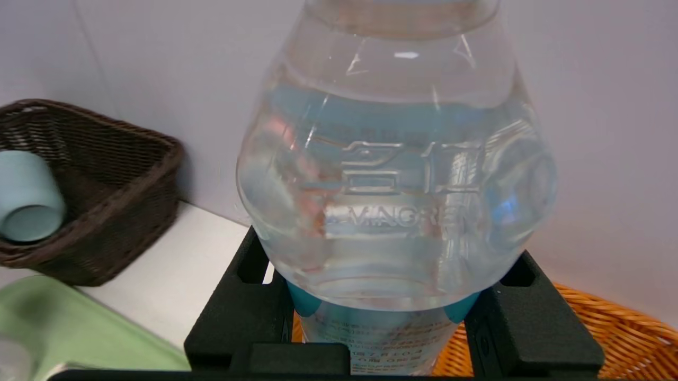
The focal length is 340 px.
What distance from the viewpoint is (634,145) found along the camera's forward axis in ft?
0.669

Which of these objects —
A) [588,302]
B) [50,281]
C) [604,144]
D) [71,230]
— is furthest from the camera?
[50,281]

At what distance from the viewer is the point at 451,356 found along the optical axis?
0.316m

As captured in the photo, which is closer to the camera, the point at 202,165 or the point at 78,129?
the point at 202,165

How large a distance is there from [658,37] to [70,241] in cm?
42.9

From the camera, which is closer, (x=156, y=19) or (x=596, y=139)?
(x=596, y=139)

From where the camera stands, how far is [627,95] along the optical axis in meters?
0.192

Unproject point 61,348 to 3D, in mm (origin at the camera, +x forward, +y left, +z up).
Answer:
(317, 261, -145)

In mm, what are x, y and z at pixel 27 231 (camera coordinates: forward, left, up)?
(383, 353, -44)

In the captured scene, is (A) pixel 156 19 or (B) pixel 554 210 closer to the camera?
(B) pixel 554 210

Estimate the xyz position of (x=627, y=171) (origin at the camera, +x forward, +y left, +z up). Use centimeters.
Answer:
(21.3, -17.9, 1.3)

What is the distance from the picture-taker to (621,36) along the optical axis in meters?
0.179

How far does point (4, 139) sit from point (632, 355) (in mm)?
729

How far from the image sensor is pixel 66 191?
0.482 m

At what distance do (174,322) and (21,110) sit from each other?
37.8 cm

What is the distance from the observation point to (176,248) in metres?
0.425

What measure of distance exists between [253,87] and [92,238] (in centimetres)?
20.6

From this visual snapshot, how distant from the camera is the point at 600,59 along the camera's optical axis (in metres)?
0.188

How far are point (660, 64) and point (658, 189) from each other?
7.9cm

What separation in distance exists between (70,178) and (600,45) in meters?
0.631

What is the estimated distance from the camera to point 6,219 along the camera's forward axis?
1.203 ft

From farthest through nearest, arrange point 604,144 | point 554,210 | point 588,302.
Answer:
1. point 588,302
2. point 554,210
3. point 604,144

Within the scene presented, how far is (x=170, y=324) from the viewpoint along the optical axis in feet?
1.131
